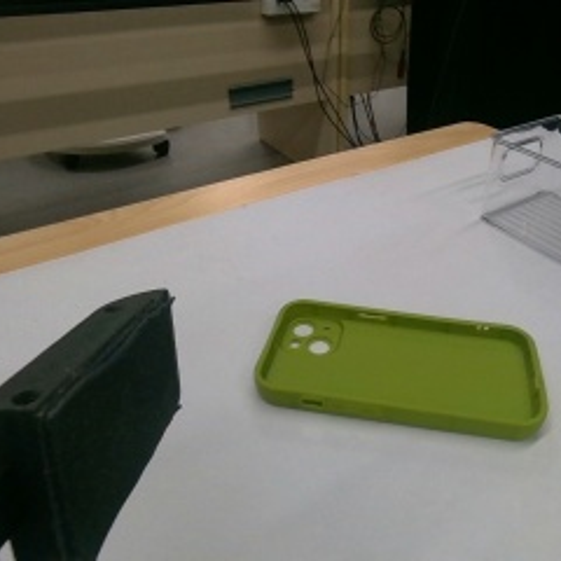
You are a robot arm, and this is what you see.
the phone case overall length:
0.153 metres
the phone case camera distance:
0.289 metres
